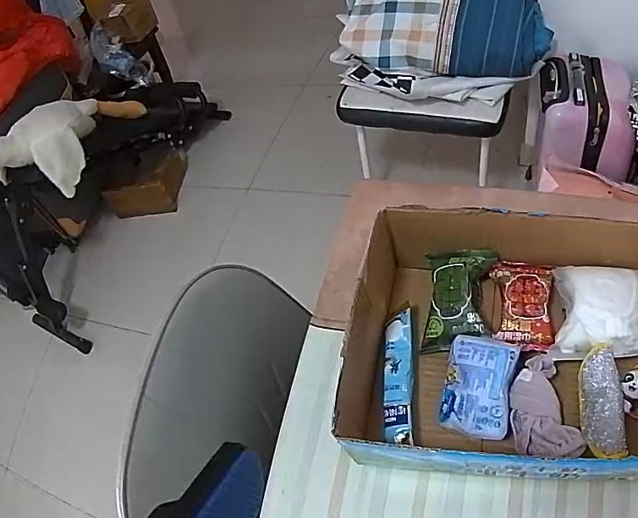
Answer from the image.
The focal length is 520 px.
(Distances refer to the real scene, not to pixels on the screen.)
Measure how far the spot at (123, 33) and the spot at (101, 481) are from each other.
approx 157.3 cm
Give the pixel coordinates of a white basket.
I can't answer that: there isn't a white basket in the photo.
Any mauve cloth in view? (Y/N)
Y
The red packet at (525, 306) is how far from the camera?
It's 50.7 cm away.
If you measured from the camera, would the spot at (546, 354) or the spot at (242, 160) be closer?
That's the spot at (546, 354).
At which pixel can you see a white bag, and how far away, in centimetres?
(602, 310), 45.5 cm
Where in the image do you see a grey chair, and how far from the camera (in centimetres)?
(208, 364), 52.8 cm
